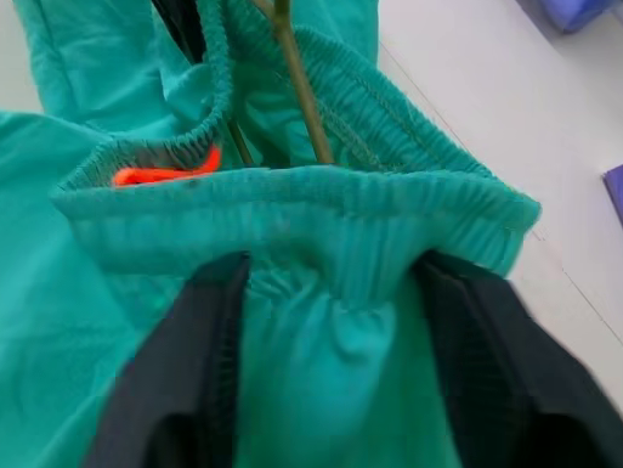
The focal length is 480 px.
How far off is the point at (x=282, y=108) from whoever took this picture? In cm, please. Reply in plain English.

It's about 15.4 cm away.

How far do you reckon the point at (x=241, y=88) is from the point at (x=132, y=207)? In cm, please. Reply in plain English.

My estimate is 6.9 cm.

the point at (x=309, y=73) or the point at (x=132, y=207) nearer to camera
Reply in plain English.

The point at (x=132, y=207), by the look of it.

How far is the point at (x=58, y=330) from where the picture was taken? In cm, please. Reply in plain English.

15.6 cm from the camera.

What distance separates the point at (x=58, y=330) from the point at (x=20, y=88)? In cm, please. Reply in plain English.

Around 13.7 cm.

